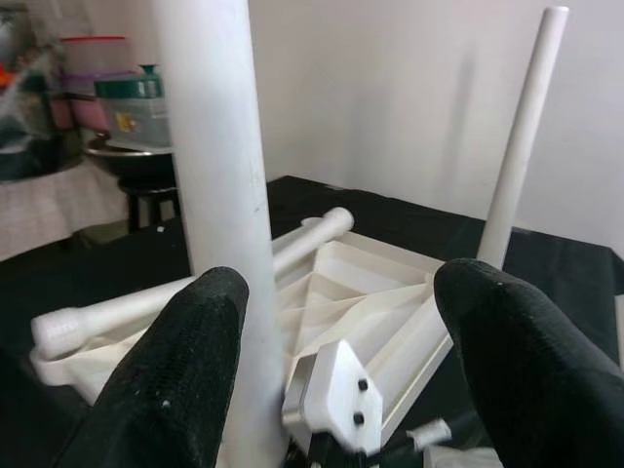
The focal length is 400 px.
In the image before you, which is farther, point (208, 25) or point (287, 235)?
point (287, 235)

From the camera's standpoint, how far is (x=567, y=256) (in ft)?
2.202

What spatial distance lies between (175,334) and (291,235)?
1.852 ft

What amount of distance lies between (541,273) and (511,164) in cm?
21.8

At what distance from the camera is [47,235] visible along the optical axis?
1061 mm

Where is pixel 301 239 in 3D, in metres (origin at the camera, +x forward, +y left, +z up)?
(0.610, 0.023, -0.007)

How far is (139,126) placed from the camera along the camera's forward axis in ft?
2.958

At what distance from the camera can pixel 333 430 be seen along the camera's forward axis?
22.0 cm

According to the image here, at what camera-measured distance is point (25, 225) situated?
101.2 cm

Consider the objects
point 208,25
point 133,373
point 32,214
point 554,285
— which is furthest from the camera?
point 32,214

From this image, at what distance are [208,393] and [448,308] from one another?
0.057 metres

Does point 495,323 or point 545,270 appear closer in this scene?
point 495,323

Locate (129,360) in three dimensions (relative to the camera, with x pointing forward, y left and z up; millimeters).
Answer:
(65, 31, -21)

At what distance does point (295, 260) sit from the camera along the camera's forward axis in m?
0.589

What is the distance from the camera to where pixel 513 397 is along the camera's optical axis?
68 millimetres

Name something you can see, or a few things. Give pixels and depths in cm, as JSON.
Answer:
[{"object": "plain white wall", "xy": [391, 89], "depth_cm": 80.9}]

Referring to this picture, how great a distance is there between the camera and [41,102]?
104.1 cm
